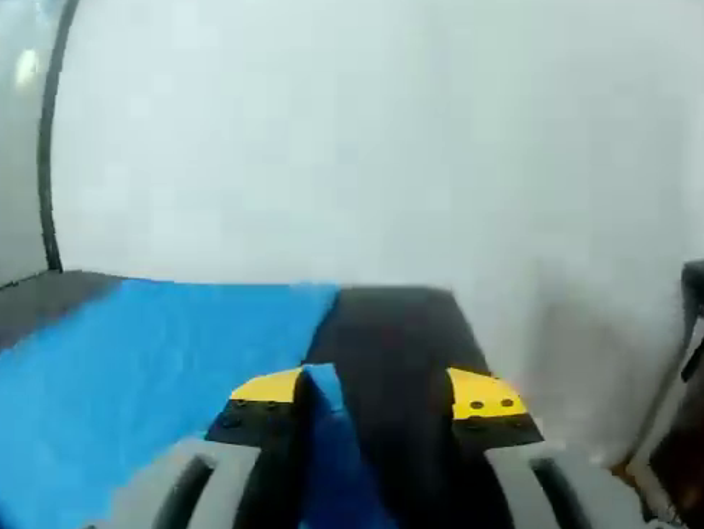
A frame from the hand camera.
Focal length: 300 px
Prompt: Compare the depth of the point at <334, 352> and the point at <396, 203>; which is closer to the camera?
Response: The point at <334, 352>.

Prompt: what depth is the point at <540, 61> at
Response: About 16.0 inches.

Prompt: Depth to the point at <258, 143>, please.
Response: About 20.9 inches.

Prompt: Camera-to-point at <562, 215> range?
Response: About 19.0 inches.

Prompt: Compute the depth of the point at <408, 296> in camera coordinates.
Response: About 20.1 inches.

